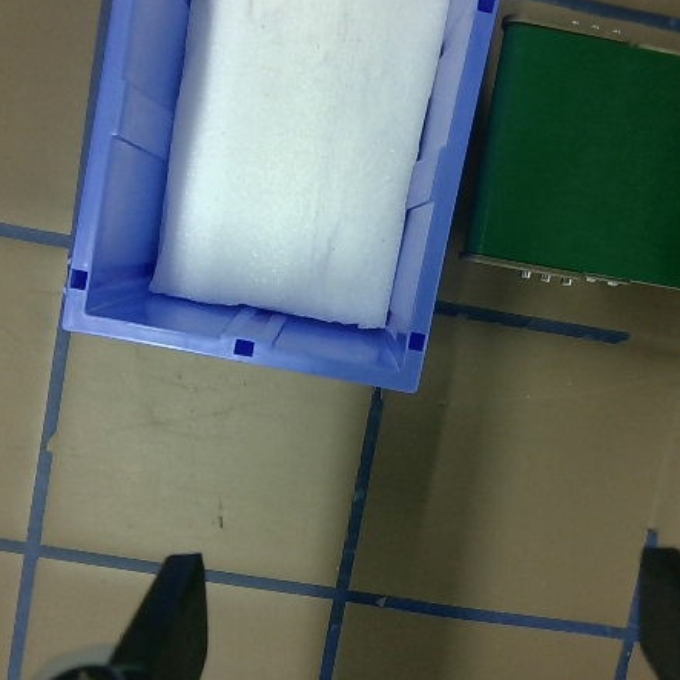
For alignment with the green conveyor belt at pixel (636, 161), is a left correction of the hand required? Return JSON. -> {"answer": false}
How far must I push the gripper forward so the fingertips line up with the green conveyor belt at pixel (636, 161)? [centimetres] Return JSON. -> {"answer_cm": 32.3}
